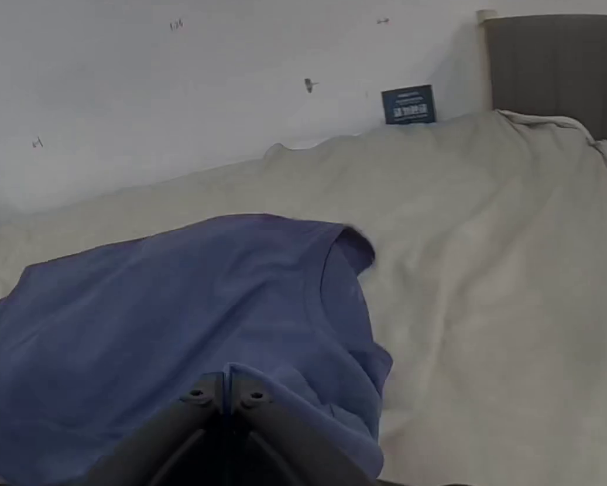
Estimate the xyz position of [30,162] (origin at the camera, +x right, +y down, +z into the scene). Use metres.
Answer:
(-1.011, -0.307, 0.932)

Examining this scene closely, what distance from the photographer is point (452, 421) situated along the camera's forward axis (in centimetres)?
22.4

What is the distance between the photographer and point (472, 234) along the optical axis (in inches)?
15.78

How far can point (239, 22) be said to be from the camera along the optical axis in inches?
32.37

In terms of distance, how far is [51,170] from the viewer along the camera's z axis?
3.148 ft

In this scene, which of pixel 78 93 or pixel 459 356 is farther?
pixel 78 93

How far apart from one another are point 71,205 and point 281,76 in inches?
31.97

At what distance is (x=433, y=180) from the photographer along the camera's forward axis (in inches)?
22.24

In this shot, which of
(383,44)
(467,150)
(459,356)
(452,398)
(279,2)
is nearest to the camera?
(452,398)

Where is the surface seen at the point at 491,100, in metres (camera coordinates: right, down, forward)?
(0.622, -0.430, 0.908)

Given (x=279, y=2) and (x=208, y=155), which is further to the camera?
(x=208, y=155)

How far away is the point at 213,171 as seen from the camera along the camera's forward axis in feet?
2.94

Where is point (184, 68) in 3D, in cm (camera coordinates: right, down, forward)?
(-33.8, -53.1, 86.9)

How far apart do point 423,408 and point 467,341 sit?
82 mm

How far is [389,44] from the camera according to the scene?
897 millimetres

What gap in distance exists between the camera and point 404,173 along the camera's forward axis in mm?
619

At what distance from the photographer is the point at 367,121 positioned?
101.0 cm

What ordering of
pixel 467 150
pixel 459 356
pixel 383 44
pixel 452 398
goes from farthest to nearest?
pixel 383 44, pixel 467 150, pixel 459 356, pixel 452 398

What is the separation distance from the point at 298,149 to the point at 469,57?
2.190 ft

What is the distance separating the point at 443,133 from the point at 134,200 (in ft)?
2.79

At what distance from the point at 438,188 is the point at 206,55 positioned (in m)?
0.76

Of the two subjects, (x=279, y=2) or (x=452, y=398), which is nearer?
(x=452, y=398)

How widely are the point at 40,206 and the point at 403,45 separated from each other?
144.8 cm
